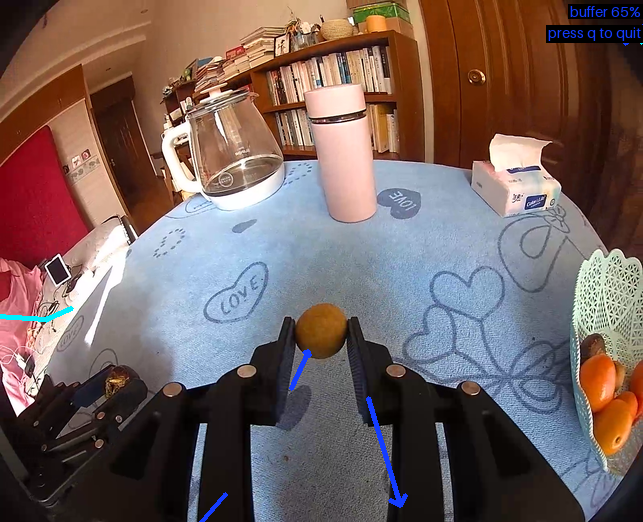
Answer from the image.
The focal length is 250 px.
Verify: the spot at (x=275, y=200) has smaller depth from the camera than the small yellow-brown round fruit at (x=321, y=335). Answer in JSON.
{"estimate": false}
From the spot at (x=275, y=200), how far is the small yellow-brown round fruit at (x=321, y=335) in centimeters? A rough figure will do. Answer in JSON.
{"estimate_cm": 30}
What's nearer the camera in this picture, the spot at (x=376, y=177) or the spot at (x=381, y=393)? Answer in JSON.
{"estimate": "spot at (x=381, y=393)"}
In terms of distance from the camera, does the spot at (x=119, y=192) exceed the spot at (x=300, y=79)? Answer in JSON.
{"estimate": true}
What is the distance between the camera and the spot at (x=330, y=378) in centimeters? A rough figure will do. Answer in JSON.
{"estimate_cm": 17}
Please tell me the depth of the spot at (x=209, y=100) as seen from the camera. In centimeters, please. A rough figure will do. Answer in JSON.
{"estimate_cm": 29}
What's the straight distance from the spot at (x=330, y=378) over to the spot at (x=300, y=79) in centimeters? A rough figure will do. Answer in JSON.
{"estimate_cm": 128}
